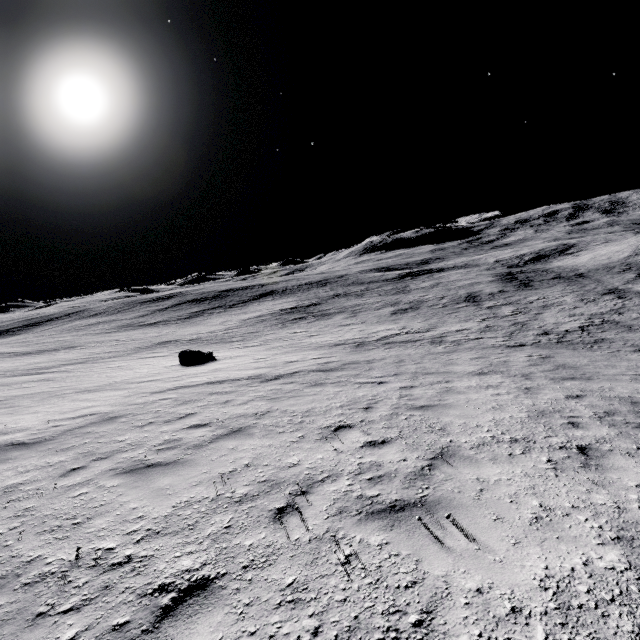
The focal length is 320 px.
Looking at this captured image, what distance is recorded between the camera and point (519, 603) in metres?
2.55

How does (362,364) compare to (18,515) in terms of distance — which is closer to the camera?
(18,515)

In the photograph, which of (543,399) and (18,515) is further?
(543,399)

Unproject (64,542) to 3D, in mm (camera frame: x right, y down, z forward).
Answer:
(-2936, 2557, 3678)

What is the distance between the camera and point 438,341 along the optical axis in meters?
18.9

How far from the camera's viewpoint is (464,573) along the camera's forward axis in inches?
113

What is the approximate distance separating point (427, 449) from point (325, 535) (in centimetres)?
265

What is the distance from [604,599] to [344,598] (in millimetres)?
2063

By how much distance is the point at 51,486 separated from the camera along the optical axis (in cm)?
503

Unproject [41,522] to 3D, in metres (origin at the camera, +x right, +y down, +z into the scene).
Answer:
(-3.56, 2.59, 4.09)

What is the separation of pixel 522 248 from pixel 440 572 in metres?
88.0

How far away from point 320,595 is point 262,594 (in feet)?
1.68

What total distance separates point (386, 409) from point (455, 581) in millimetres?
4910

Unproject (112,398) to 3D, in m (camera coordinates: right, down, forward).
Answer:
(-6.99, 2.64, 10.77)

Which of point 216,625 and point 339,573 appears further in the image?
point 339,573

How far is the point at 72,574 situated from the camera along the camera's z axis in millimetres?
3182

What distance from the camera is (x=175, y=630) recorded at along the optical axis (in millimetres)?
2527

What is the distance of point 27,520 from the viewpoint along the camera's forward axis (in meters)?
4.16

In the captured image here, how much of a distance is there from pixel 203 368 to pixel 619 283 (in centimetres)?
4037

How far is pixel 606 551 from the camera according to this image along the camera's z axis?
3018mm

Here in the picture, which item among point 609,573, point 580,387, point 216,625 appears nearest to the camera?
point 216,625

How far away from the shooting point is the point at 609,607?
2.47 m

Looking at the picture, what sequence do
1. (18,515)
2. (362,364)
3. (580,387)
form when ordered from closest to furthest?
(18,515) < (580,387) < (362,364)
